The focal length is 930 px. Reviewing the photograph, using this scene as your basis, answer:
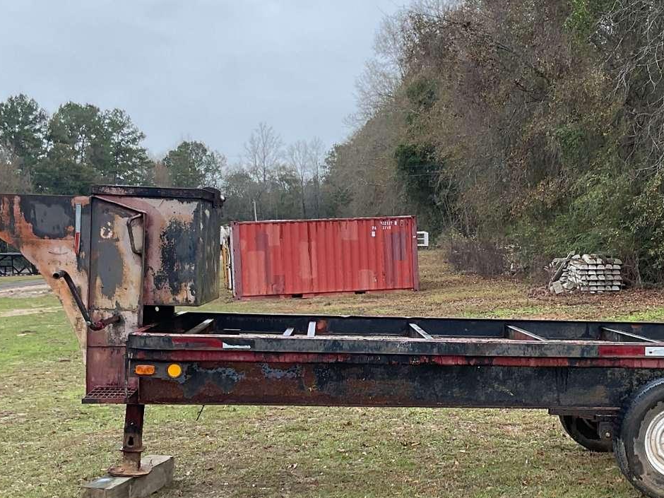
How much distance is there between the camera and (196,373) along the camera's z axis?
584cm

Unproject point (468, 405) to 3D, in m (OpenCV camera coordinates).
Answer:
(0.86, 0.98, 5.75)

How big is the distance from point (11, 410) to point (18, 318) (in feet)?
47.4

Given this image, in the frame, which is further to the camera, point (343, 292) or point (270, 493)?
point (343, 292)

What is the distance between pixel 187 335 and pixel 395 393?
1338 millimetres

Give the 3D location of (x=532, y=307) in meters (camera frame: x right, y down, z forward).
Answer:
(4.87, 1.42, 22.10)

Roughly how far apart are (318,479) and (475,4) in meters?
27.1

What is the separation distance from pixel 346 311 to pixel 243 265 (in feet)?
23.2

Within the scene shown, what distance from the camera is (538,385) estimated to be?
570cm

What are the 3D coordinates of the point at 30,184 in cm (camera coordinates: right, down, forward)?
(-2312, -485, 7637)

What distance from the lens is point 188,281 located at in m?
5.99

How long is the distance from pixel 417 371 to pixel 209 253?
62.0 inches

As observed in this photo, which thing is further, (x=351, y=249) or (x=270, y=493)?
(x=351, y=249)

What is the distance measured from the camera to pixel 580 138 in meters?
26.0

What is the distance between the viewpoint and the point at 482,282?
33652 millimetres

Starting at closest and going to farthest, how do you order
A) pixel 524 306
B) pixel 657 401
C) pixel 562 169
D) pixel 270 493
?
pixel 657 401
pixel 270 493
pixel 524 306
pixel 562 169

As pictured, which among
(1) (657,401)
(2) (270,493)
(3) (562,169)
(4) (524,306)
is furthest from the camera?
(3) (562,169)

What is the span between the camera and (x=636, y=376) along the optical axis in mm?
5699

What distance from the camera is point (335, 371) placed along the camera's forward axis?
5761 millimetres

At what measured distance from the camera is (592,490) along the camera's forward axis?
6129 millimetres

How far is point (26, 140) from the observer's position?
273 ft

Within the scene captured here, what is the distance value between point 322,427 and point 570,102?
63.4ft

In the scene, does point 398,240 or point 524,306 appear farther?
point 398,240
